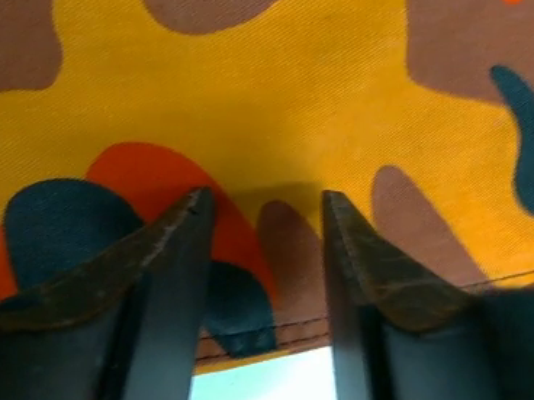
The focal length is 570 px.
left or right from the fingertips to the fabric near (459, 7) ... Right.
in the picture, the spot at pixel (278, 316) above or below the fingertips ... Below.
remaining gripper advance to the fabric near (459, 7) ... 3.6 cm.
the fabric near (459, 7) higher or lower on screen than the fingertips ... Higher.
